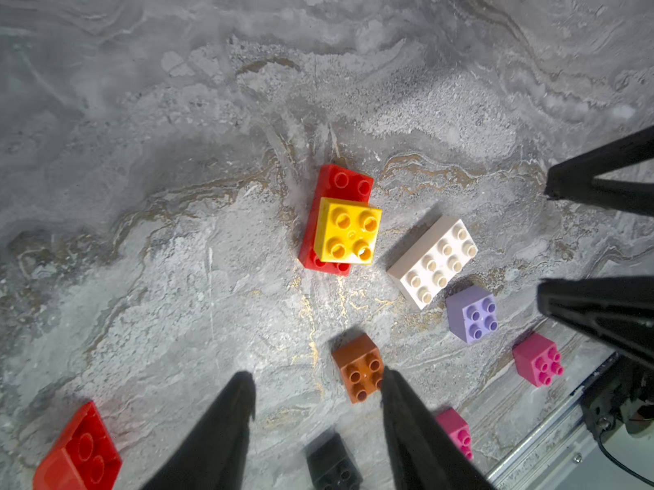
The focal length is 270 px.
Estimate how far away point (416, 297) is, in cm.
20.1
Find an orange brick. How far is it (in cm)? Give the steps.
Position in the image: (359, 361)
Endpoints: (342, 376), (381, 359)
Size in the image = sqrt((381 - 342)^2 + (376 - 359)^2) = 43 px
Physical size ≈ 3.1 cm
Distance = focal length * physical size / size in the image = 270 * 3.1 / 43 = 19.5 cm
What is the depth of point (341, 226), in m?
0.153
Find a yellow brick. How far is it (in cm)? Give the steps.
Position in the image: (348, 221)
Endpoints: (342, 262), (352, 201)
Size in the image = sqrt((352 - 342)^2 + (262 - 201)^2) = 62 px
Physical size ≈ 3.3 cm
Distance = focal length * physical size / size in the image = 270 * 3.3 / 62 = 14.4 cm
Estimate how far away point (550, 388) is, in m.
0.294
